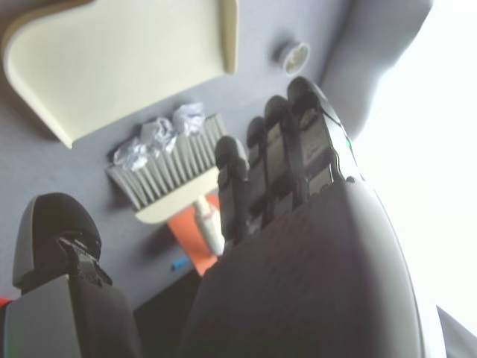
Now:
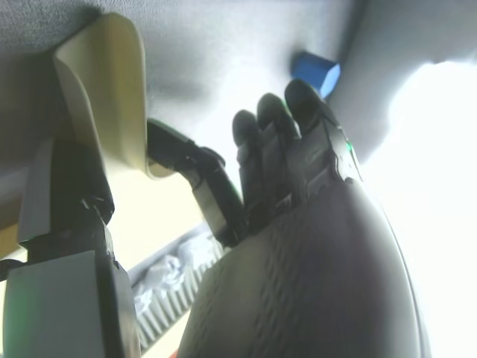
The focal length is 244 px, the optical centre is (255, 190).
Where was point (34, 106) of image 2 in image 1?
out of view
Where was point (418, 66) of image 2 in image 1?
out of view
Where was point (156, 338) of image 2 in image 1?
[154, 198]
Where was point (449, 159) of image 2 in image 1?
out of view
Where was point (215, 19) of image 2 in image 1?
out of view
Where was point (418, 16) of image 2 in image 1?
out of view
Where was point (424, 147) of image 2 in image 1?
[466, 40]
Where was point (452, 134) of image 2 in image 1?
out of view
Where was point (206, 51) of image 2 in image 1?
out of view
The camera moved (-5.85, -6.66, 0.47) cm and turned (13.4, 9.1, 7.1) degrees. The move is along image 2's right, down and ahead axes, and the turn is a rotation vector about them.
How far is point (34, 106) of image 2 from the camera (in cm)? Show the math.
Match in image 1: out of view, so can't triangulate
Estimated depth ≈ 9.8 cm
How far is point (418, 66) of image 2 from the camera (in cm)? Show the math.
Match in image 1: out of view, so can't triangulate
Estimated depth ≈ 26.9 cm
